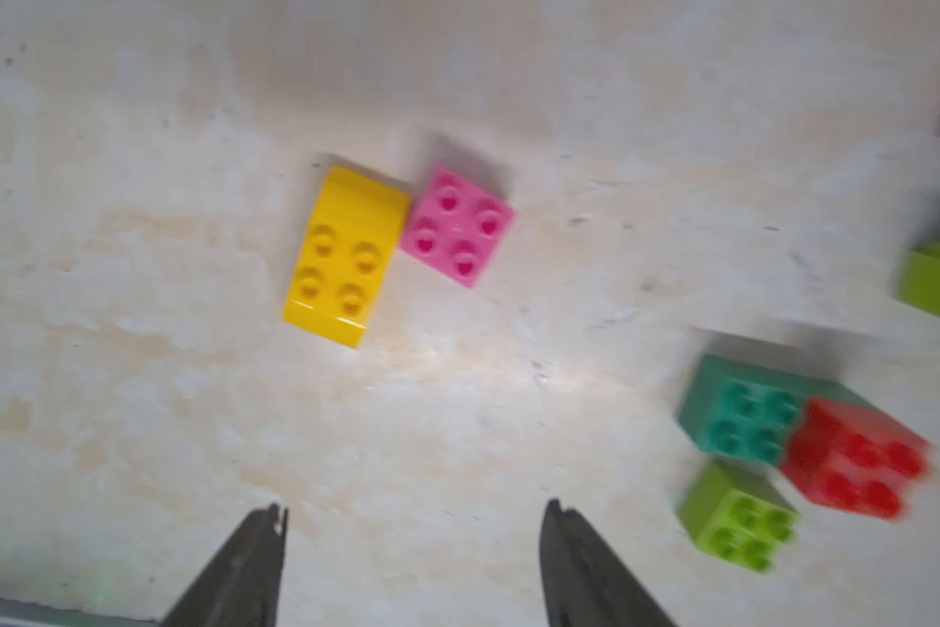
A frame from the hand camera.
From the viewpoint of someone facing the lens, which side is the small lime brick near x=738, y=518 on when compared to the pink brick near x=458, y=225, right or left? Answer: Left.
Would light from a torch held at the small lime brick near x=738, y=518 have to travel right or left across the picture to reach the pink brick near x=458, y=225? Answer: Left.
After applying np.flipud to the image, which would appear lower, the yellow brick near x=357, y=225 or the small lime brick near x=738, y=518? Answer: The yellow brick.
